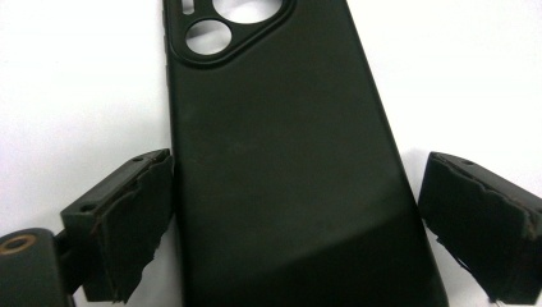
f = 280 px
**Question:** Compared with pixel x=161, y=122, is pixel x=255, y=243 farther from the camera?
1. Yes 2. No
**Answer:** 2. No

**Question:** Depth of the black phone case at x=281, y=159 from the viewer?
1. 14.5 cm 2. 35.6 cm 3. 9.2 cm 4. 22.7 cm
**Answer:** 3. 9.2 cm

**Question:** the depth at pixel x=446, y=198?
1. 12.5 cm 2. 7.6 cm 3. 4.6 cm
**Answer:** 2. 7.6 cm

